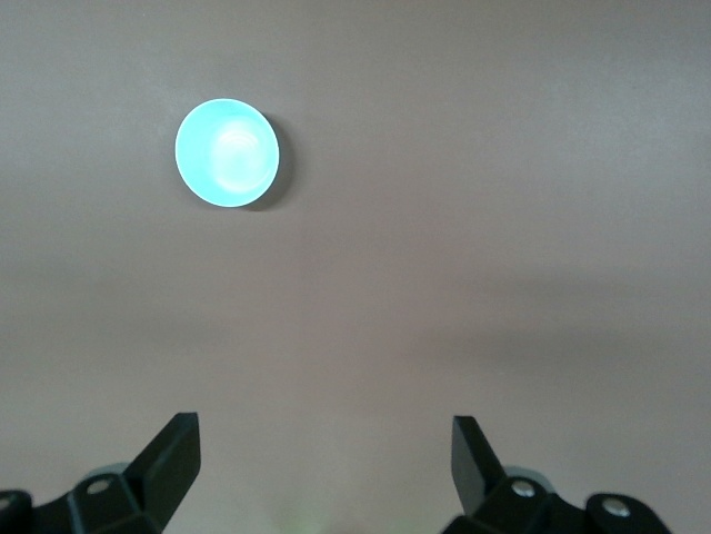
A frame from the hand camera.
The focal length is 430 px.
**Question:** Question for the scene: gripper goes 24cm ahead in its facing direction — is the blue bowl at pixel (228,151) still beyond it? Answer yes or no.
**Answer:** Yes

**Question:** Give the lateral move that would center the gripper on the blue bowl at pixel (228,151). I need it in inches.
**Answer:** Estimate: 5.6in to the left.

